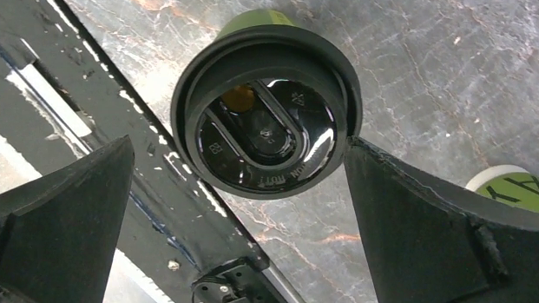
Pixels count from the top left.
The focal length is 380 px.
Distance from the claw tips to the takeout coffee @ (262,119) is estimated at 20 millimetres.
